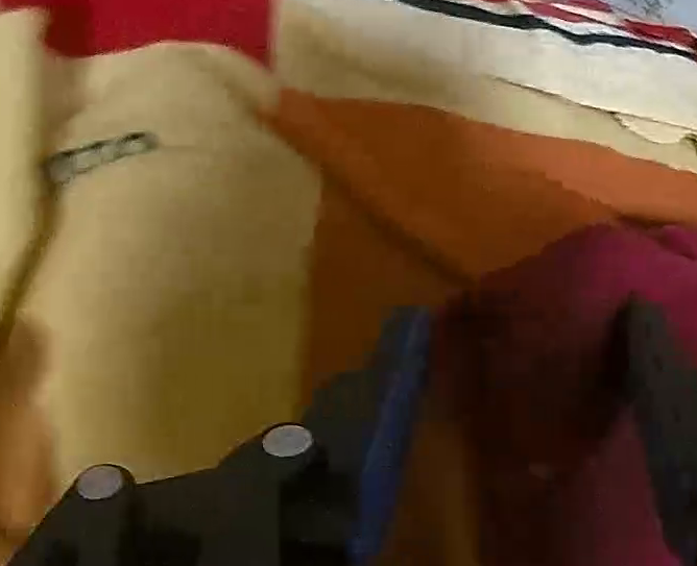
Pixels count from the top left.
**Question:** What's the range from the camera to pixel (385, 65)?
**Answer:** About 20.0cm

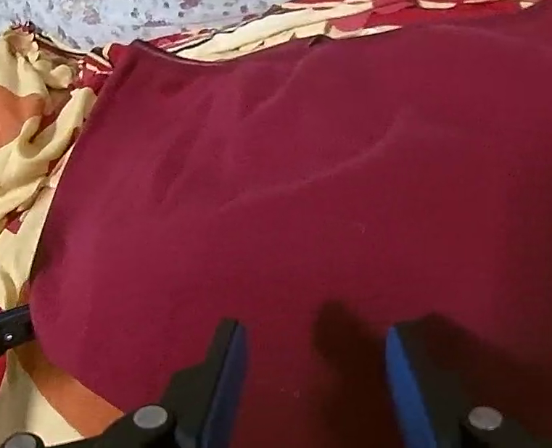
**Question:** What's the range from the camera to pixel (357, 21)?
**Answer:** About 32.2cm

